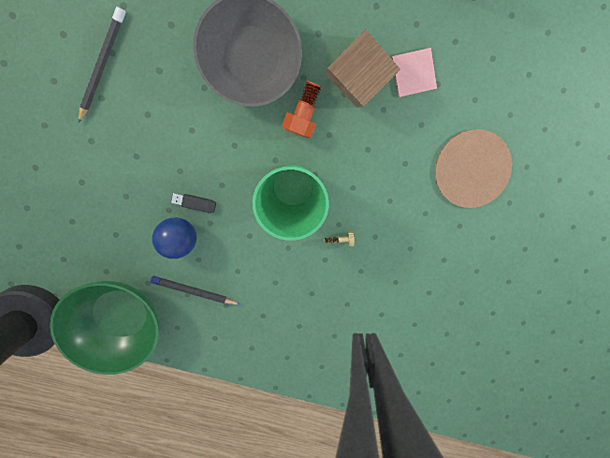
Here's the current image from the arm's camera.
Estimate the camera's range to the cup. Report lengths in metres. Answer in JSON. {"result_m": 0.467}
Estimate the camera's range to the spot at pixel column 419, row 199. Report lengths in metres. Answer in JSON. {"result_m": 0.485}
Estimate the camera's range to the ball. Report lengths in metres. Answer in JSON. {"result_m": 0.421}
Estimate the camera's range to the bolt located at column 303, row 112. Report lengths in metres. Answer in JSON. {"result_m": 0.422}
Estimate the camera's range to the bowl located at column 247, row 49. Report lengths in metres. Answer in JSON. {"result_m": 0.420}
Estimate the camera's range to the bolt located at column 341, row 239. Report lengths in metres. Answer in JSON. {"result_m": 0.474}
